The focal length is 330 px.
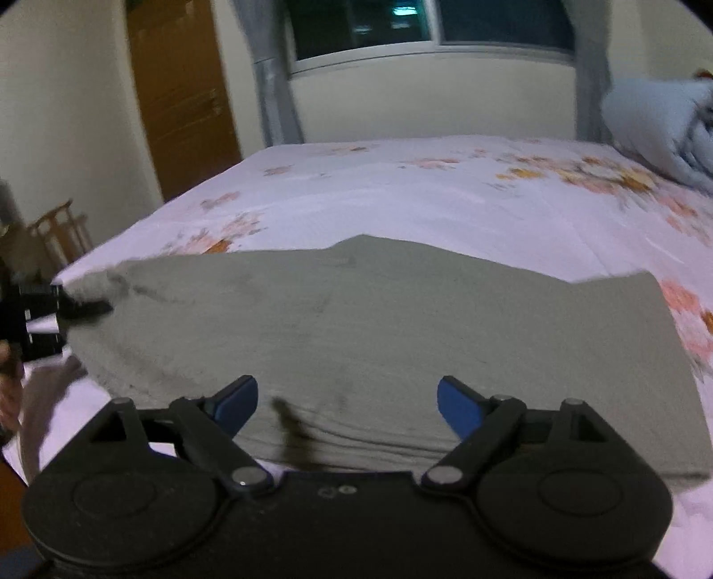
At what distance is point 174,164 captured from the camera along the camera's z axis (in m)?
1.98

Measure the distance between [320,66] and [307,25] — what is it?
0.996 ft

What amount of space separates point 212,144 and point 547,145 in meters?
1.92

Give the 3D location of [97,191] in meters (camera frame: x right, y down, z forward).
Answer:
(-1.742, -0.771, 1.655)

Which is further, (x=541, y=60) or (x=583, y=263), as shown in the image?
(x=541, y=60)

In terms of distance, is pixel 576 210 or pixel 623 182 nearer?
pixel 576 210

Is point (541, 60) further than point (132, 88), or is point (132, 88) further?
point (132, 88)

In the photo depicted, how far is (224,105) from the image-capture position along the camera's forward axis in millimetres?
1671

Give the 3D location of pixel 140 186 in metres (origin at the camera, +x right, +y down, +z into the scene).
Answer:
(-1.620, -0.902, 2.019)

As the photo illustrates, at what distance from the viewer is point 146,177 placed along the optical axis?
2.06 metres

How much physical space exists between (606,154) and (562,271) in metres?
0.94

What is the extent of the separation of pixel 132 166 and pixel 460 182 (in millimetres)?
2431

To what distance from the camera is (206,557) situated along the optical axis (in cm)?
3.6

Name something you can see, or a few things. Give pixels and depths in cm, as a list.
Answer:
- pink floral bed (446,196): 49.7 cm

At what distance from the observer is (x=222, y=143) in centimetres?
183.0

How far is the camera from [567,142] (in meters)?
0.95

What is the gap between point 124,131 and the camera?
1.75 metres

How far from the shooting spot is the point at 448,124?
1512mm
